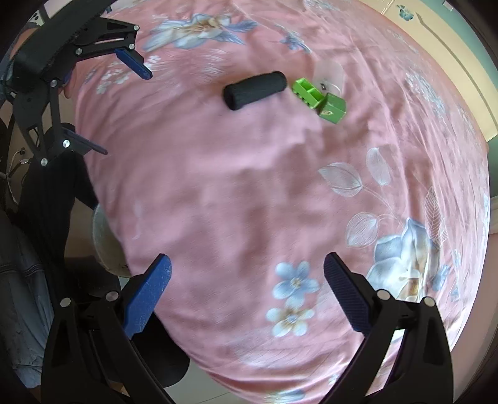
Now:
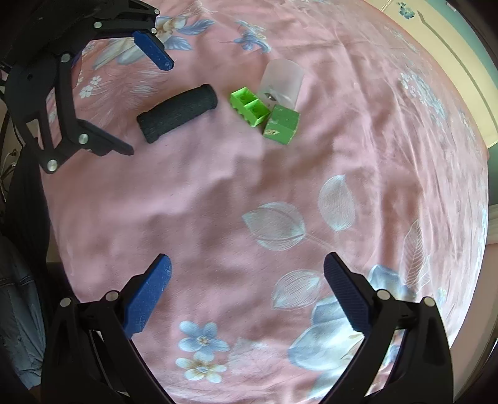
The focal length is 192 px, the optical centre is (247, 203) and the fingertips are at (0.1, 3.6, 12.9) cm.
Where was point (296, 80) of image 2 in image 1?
[341, 76]
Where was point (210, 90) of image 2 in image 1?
[282, 75]
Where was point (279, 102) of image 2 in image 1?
[330, 91]
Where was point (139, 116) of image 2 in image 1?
[227, 86]
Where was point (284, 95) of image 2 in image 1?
[335, 85]
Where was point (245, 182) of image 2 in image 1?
[314, 147]
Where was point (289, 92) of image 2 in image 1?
[337, 84]
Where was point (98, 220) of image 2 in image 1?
[184, 172]
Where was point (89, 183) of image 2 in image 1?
[169, 140]
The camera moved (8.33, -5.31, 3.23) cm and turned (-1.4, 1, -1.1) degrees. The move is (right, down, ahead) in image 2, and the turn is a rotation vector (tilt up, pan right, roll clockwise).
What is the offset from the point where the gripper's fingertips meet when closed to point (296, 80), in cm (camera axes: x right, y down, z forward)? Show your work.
Same point in image 1: (341, 76)
Lens distortion: too large to triangulate
Depth ≈ 17.7 cm
Right of the camera ≈ 5.6 cm
Down from the camera ≈ -13.8 cm
From the fingertips = (right, down, depth) − fingertips = (5.6, -13.8, 17.7) − (0.1, 3.6, 12.9) = (5.5, -17.4, 4.8) cm
Would closing now pinch that exact spot? no
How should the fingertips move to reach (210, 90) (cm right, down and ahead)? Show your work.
Same point in image 1: (282, 75)
Lens distortion: too large to triangulate
Depth ≈ 17.0 cm
Right of the camera ≈ -3.8 cm
Down from the camera ≈ -11.7 cm
From the fingertips = (right, down, depth) − fingertips = (-3.8, -11.7, 17.0) − (0.1, 3.6, 12.9) = (-3.9, -15.3, 4.1) cm
Would closing now pinch that exact spot? no
